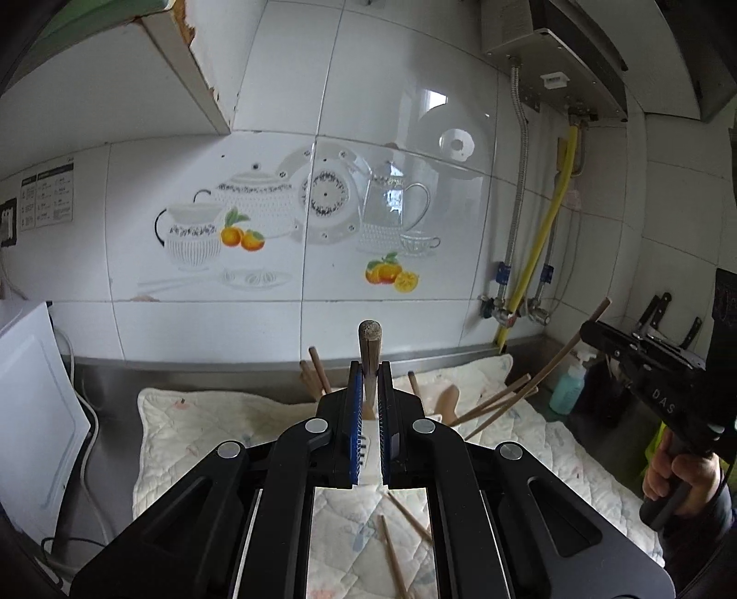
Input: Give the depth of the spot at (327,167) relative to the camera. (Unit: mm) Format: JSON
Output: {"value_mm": 376}
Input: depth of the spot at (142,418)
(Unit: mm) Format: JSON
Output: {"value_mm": 339}
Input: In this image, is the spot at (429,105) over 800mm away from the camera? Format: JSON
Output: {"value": false}
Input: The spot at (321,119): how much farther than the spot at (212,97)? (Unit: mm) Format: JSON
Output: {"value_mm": 174}
